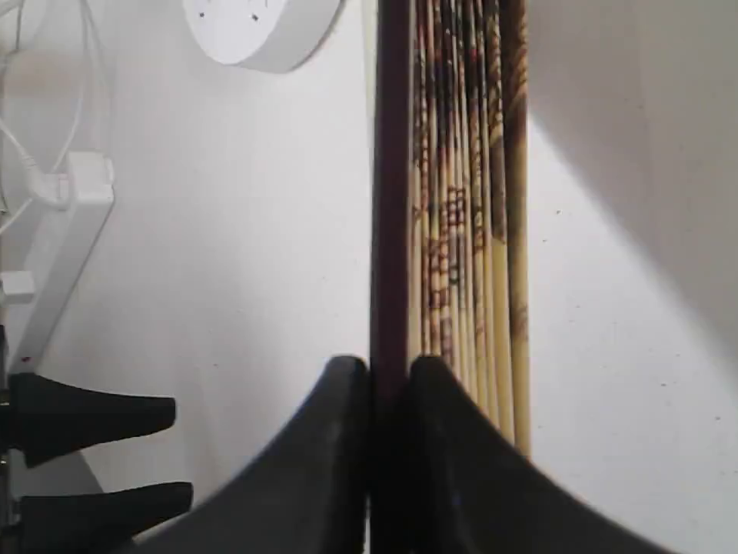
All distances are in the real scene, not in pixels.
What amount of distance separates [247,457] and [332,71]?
10.02 inches

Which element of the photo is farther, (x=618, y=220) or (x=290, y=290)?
(x=290, y=290)

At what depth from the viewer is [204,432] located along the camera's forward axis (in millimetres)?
512

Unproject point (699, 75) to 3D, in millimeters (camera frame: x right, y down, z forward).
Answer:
(97, -59, 202)

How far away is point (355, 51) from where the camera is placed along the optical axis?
0.333 m

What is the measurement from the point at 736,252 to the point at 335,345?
21.2 centimetres

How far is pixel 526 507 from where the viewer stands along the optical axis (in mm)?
71

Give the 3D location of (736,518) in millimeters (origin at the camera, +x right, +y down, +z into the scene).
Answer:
(108, 71, 208)

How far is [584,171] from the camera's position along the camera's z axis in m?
0.237

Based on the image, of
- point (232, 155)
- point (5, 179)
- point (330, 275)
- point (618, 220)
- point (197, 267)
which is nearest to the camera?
point (618, 220)

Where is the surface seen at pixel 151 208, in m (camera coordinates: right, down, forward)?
(-0.172, -0.054, 0.556)

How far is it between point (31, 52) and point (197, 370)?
1.680 ft

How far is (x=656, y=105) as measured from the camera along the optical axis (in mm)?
214

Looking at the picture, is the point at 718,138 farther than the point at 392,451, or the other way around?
the point at 718,138

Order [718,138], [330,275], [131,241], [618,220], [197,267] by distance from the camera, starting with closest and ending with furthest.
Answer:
[718,138] → [618,220] → [330,275] → [197,267] → [131,241]

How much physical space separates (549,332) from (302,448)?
0.186 metres

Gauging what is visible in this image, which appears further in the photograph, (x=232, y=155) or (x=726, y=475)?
(x=232, y=155)

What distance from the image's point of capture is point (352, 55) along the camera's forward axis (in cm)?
33.5

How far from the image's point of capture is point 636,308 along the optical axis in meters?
0.227

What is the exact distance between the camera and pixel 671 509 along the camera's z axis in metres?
0.225

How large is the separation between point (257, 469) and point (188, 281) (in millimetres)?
447

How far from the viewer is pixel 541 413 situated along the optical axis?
0.262 m

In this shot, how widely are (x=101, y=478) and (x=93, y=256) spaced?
0.726 feet
